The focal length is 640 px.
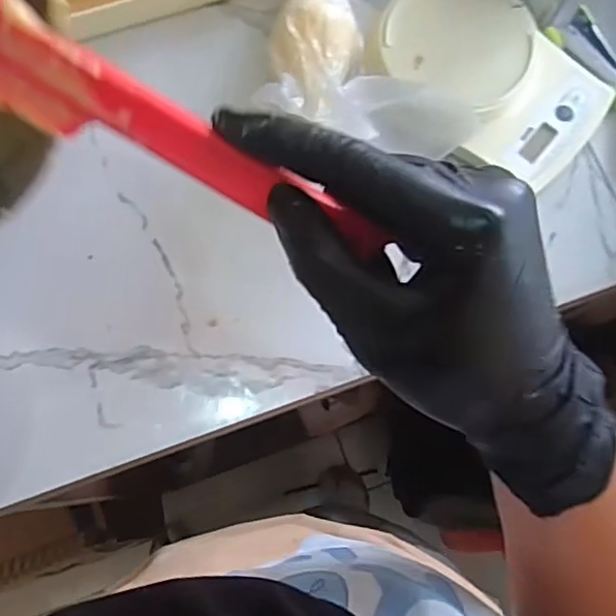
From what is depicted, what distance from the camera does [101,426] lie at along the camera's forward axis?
1.534ft

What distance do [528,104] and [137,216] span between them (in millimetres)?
324

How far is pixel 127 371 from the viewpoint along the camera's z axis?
478 millimetres

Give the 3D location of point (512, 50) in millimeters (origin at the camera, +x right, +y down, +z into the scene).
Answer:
(159, -201, 509)

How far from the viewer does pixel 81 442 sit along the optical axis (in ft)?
1.517

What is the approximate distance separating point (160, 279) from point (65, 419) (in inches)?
5.00

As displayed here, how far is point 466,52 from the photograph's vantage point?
509 mm

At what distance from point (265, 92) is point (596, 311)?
41.2 centimetres

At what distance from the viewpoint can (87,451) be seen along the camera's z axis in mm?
462

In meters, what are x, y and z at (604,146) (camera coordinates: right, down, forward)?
(0.242, -0.132, 0.532)

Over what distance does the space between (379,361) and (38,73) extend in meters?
0.139

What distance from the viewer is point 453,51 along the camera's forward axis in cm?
50.9

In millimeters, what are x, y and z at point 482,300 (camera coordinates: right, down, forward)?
(50, -2, 187)

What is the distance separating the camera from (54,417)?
464 millimetres

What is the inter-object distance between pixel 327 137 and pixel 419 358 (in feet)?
0.237

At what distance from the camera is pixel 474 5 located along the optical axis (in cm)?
52.3

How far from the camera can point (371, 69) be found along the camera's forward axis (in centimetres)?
51.5
